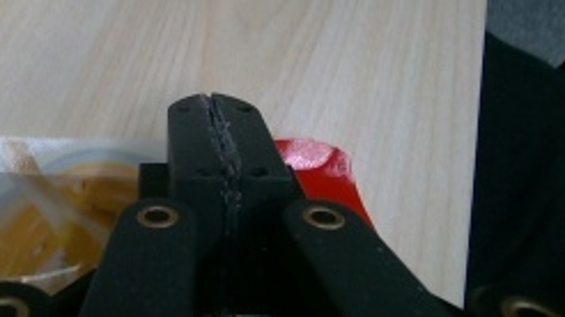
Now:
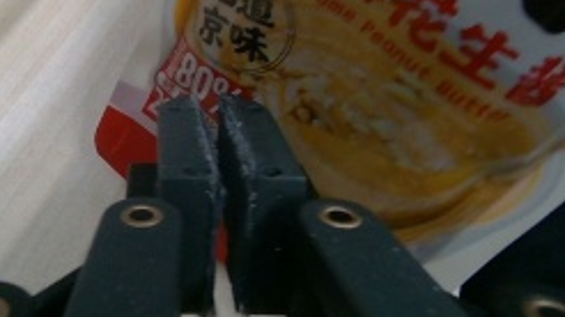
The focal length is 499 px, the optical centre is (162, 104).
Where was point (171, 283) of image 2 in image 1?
on the gripper
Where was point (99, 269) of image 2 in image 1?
on the gripper
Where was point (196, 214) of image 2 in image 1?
on the gripper
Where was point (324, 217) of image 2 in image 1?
on the gripper
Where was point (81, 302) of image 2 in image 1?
on the gripper
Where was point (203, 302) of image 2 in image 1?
on the gripper
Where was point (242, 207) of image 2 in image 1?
on the gripper
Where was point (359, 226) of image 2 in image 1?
on the gripper
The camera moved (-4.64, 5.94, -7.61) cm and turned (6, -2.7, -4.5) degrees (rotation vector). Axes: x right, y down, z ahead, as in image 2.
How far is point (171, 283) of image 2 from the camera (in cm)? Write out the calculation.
Same point in image 1: it moves with the camera, so can't triangulate
Estimated depth ≈ 5.5 cm
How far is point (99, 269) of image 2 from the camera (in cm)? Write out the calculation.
Same point in image 1: it moves with the camera, so can't triangulate
Estimated depth ≈ 5.7 cm
